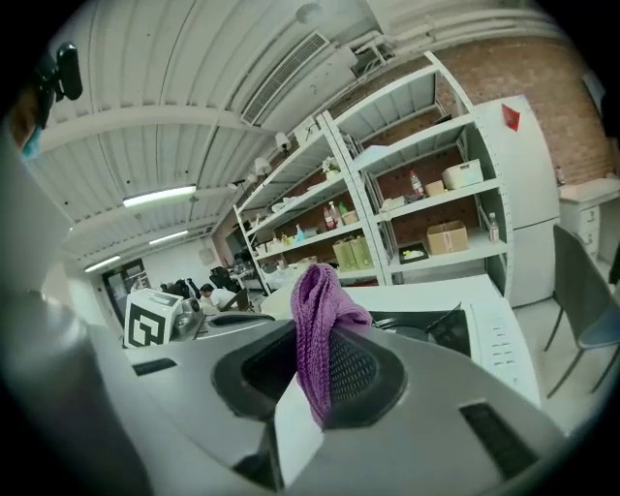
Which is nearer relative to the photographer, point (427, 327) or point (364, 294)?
point (427, 327)

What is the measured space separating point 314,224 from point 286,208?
0.72 meters

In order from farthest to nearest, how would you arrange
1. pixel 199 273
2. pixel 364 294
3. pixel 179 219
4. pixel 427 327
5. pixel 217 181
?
pixel 199 273, pixel 179 219, pixel 217 181, pixel 364 294, pixel 427 327

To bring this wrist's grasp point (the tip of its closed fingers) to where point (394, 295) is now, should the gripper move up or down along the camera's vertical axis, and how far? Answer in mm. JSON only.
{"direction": "down", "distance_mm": 111}

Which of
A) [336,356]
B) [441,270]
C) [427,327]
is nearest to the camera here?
[336,356]

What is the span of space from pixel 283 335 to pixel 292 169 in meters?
1.77

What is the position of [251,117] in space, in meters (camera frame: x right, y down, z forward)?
(-0.715, -1.561, 1.337)

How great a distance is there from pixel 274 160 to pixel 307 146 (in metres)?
1.40

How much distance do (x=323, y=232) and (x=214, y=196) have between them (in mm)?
3502

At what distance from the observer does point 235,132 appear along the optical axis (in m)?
1.73

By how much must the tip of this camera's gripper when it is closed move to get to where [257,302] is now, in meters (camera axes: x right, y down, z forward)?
(-1.328, 1.296, 3.280)

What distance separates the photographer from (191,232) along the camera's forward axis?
4.62 metres

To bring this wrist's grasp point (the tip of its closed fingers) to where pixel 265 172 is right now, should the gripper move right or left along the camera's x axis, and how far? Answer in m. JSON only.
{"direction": "left", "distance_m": 0.601}

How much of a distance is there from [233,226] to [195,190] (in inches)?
41.58

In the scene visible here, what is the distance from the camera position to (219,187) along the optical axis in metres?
3.02

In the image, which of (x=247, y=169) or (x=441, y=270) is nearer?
(x=441, y=270)

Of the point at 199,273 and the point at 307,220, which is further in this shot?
the point at 199,273

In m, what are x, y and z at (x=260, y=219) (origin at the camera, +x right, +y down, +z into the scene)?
(-0.808, -0.455, 2.227)

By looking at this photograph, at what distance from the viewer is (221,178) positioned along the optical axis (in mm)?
2769

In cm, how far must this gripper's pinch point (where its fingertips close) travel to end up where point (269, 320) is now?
10.7

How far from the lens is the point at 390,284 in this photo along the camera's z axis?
1114 mm

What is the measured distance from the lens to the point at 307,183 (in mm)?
2044

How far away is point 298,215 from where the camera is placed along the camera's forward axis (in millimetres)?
2320

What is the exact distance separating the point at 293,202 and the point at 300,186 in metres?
0.79

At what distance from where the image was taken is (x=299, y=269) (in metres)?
1.79

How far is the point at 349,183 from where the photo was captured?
1.08 metres

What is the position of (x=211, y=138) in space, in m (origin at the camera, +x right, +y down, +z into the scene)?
(-1.454, -1.610, 1.596)
